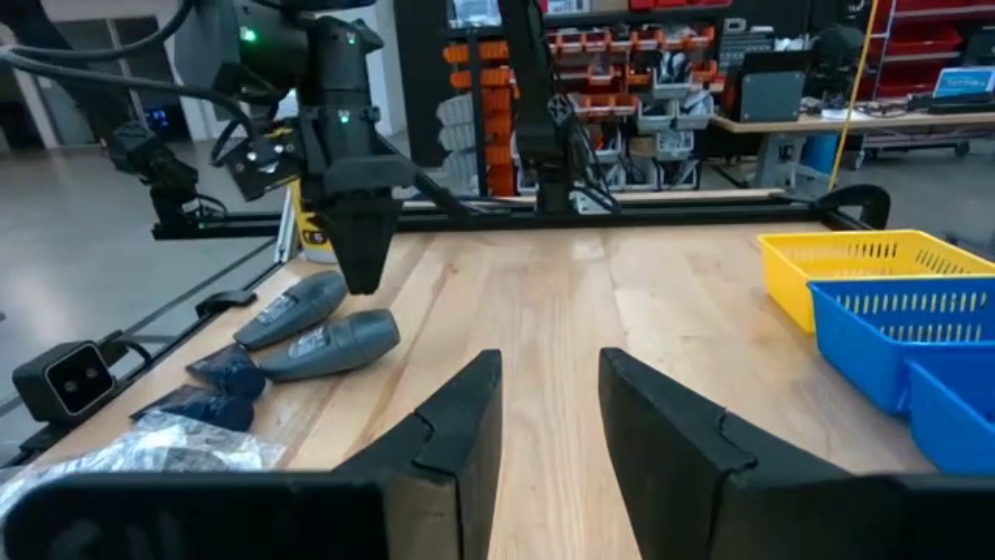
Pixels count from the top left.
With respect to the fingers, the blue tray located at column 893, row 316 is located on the right.
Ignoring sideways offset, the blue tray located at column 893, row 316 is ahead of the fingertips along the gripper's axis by 262 mm.
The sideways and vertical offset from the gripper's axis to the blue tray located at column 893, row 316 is 299 mm to the right and 107 mm down.
